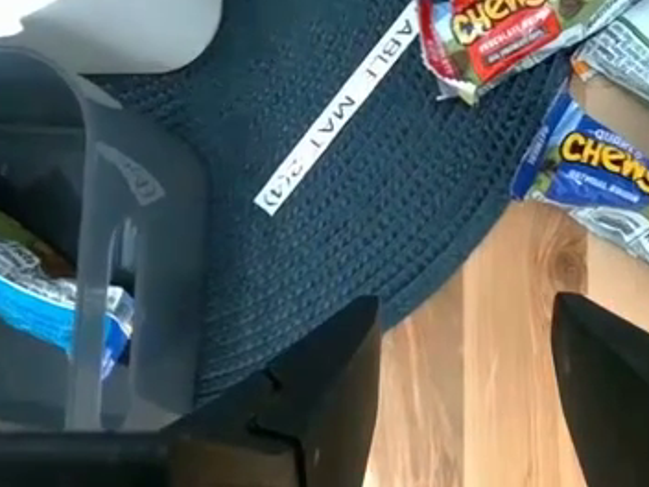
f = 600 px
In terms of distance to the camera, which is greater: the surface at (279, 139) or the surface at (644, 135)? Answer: the surface at (279, 139)
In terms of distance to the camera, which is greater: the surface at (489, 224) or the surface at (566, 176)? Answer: the surface at (489, 224)
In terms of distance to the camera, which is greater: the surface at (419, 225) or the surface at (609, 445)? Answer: the surface at (419, 225)
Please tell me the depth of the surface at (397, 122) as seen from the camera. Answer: 21.3cm
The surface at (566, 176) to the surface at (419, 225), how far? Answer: 5.6cm
